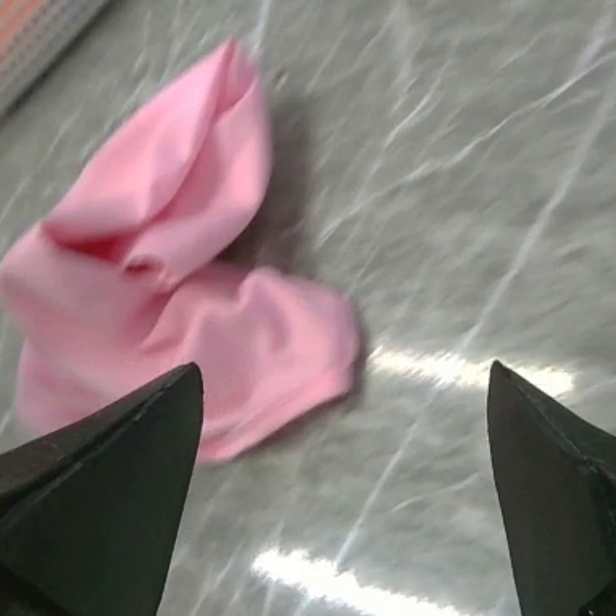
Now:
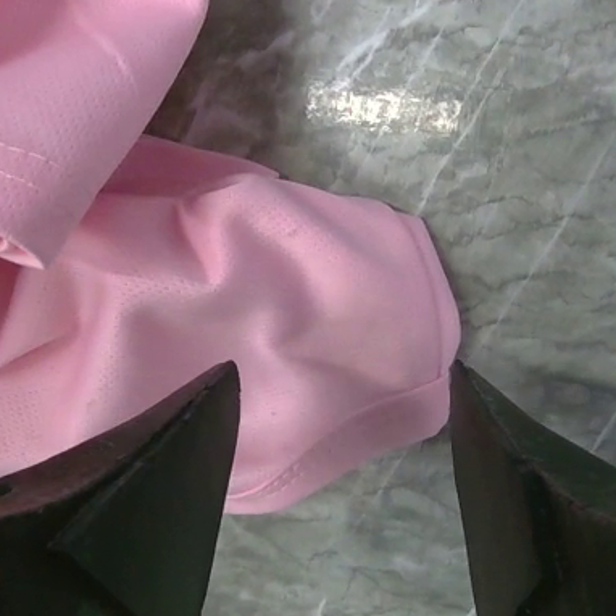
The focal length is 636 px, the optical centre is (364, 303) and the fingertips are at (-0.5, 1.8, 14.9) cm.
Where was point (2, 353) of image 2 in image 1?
[151, 339]
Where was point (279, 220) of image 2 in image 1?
[277, 287]
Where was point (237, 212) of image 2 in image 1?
[259, 279]
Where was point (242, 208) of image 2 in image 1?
[261, 278]
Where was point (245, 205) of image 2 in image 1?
[263, 277]
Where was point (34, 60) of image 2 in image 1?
[189, 220]
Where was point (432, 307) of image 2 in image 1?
[341, 334]
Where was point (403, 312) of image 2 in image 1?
[328, 337]
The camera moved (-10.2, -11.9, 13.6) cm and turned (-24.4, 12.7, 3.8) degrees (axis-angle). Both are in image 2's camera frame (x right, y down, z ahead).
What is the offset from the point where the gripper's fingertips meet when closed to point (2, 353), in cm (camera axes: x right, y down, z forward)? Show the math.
Same point in image 1: (151, 339)
Lens distortion: small
With the camera's turn undone = (151, 339) rotated by (24.4, -12.7, -3.8) degrees = (-52, 66)
Disparity in y = 66 - 353 = -287 px
Pixels from centre = 66 - 303 = -237 px
Depth = (focal length · move down - pixels from centre · move ahead) / disparity = (636 · (-11.9) - (-237) · 13.6) / (-287) = (-7568.4 - (-3223.2)) / (-287) = -4345.2 / (-287) = 15.1 cm
Right of the camera = (x - centre x) · depth / focal length = (2 - 364) · 15.1 / 636 = -8.6 cm
Down from the camera = (y - centre y) · depth / focal length = (353 - 303) · 15.1 / 636 = 1.2 cm
From the fingertips = (right, down, depth) - fingertips = (-8.6, 1.2, 15.1) - (-0.5, 1.8, 14.9) = (-8.1, -0.6, 0.2) cm
Between the fingers? no
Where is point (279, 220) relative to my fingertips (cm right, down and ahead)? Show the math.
Same point in image 1: (277, 287)
Lens distortion: small
With the camera's turn undone = (277, 287) rotated by (24.4, -12.7, -3.8) degrees = (94, -4)
Disparity in y = -4 - 220 = -224 px
Pixels from centre = -4 - 303 = -307 px
Depth = (focal length · move down - pixels from centre · move ahead) / disparity = (636 · (-11.9) - (-307) · 13.6) / (-224) = (-7568.4 - (-4175.2)) / (-224) = -3393.2 / (-224) = 15.1 cm
Right of the camera = (x - centre x) · depth / focal length = (279 - 364) · 15.1 / 636 = -2.0 cm
Down from the camera = (y - centre y) · depth / focal length = (220 - 303) · 15.1 / 636 = -2.0 cm
From the fingertips = (right, down, depth) - fingertips = (-2.0, -2.0, 15.1) - (-0.5, 1.8, 14.9) = (-1.5, -3.8, 0.2) cm
Between the fingers? no
